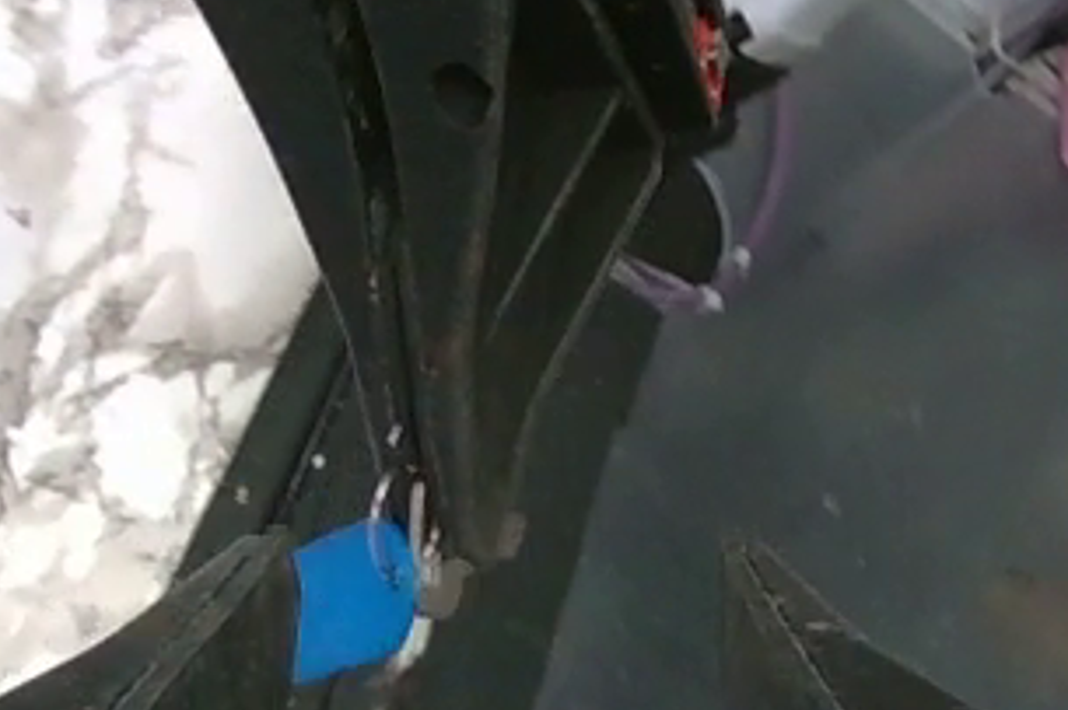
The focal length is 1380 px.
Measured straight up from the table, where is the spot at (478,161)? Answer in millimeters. 340
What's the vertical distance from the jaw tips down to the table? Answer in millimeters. 357
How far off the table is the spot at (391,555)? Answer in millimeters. 294
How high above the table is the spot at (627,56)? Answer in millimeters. 335
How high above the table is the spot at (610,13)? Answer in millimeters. 343
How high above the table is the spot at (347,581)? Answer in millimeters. 288
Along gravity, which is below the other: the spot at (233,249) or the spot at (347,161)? spot at (233,249)
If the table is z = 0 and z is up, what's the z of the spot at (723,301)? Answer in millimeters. 0
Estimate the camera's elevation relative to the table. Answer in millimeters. 484
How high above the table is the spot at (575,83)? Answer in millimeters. 330
